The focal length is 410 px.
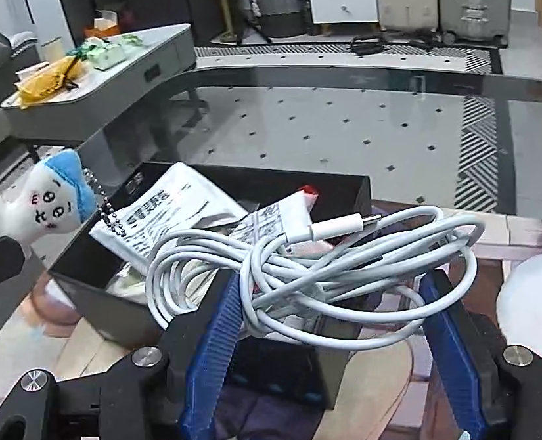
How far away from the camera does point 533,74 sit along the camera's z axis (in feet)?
4.33

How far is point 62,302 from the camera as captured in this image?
0.31m

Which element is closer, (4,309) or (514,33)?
(4,309)

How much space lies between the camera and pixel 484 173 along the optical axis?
1.127ft

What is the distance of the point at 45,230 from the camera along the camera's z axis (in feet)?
0.57

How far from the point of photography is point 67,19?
8.389ft

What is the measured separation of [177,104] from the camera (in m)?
0.62

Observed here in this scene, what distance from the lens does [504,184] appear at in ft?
1.07

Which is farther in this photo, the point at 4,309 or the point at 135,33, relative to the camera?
the point at 135,33

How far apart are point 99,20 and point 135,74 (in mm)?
1695

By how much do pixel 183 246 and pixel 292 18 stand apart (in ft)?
7.04

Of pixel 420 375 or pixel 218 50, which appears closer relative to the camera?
pixel 420 375

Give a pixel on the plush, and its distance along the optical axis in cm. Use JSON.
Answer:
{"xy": [40, 208], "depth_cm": 16.7}

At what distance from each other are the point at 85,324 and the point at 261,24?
2.20 m

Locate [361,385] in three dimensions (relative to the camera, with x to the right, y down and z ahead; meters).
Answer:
(0.049, 0.096, 0.214)

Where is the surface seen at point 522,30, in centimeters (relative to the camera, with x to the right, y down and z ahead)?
(132.9, -100.6, 167.6)

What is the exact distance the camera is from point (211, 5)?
217.0 centimetres

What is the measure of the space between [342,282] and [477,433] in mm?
62
